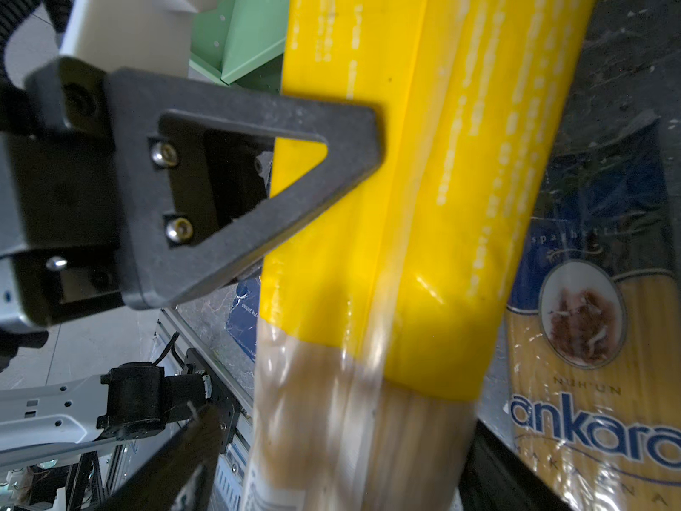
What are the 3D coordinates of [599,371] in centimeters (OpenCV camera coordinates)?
(13.8, 5.8, 15.5)

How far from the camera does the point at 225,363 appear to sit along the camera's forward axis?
0.457 metres

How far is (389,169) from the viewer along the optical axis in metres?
0.078

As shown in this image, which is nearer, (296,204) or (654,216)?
(296,204)

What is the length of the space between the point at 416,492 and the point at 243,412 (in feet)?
1.290

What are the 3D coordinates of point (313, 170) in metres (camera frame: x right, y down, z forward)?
(-0.008, -0.022, 0.081)

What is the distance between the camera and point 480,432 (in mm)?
78

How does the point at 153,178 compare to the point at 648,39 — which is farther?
the point at 648,39

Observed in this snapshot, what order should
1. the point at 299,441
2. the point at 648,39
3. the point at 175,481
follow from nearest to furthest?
the point at 175,481 → the point at 299,441 → the point at 648,39

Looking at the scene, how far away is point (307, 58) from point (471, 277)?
0.075 m

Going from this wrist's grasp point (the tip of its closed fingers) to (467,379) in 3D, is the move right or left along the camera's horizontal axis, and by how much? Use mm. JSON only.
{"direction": "right", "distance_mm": 35}

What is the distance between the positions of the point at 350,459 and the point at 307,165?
82mm

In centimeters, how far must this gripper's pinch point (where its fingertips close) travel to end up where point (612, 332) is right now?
15.9

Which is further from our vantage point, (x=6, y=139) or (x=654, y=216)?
(x=654, y=216)

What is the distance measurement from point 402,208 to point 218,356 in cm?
48.4

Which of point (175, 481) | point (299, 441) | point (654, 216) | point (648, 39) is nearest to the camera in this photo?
point (175, 481)

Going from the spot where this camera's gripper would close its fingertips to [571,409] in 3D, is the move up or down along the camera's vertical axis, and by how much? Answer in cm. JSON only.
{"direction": "down", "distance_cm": 2.9}

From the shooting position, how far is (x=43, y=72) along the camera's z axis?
0.071m

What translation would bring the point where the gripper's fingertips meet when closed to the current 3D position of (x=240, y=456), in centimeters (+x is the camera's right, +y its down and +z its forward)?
(-13.2, 20.4, 29.1)

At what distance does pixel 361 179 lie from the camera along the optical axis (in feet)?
0.265

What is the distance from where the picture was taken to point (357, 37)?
0.079 metres

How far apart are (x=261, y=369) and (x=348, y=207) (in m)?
0.059

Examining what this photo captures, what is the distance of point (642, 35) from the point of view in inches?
7.47

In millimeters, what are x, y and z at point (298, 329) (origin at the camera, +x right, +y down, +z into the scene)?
(-13, 22, 91)

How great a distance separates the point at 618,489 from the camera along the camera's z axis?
0.471ft

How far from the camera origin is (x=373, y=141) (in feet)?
0.255

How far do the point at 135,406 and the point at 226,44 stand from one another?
440 millimetres
